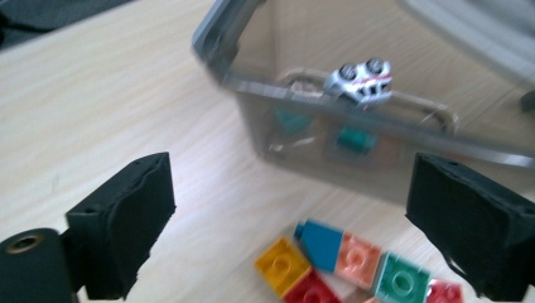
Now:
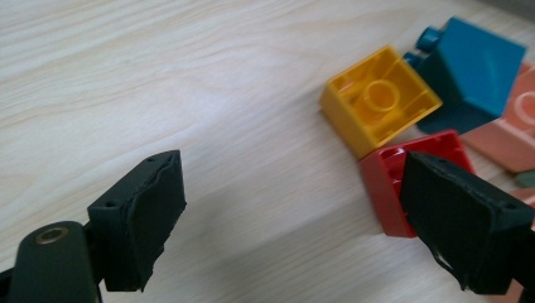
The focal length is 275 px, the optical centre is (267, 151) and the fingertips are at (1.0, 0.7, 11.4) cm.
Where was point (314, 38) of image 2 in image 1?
[248, 220]
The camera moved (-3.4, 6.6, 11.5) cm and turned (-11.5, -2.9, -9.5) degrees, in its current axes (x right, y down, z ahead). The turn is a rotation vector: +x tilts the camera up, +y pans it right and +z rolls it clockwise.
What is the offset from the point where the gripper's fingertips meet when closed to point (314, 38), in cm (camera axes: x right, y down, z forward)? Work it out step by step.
Same point in image 1: (248, 220)
Lens distortion: small
With the camera's turn undone = (248, 220) rotated by (11.5, 2.9, 9.5) degrees = (256, 161)
Parallax in y = 161 − 38 = 123 px
Pixels from centre = 161 − 151 = 10 px
Depth = (focal length × move down − pixels from centre × move ahead) ÷ parallax = (275 × 6.6 − 10 × 11.5) ÷ 123 = (1815 − 115) ÷ 123 = 1700 ÷ 123 = 13.8 cm
Right of the camera = (x − centre x) × depth ÷ focal length = (314 − 267) × 13.8 ÷ 275 = 2.4 cm
Down from the camera = (y − centre y) × depth ÷ focal length = (38 − 151) × 13.8 ÷ 275 = -5.7 cm
Offset = (right, down, depth) − fingertips = (2.4, -5.7, 13.8) − (1.0, 0.7, 11.4) = (1.4, -6.4, 2.4) cm
Between the fingers? no
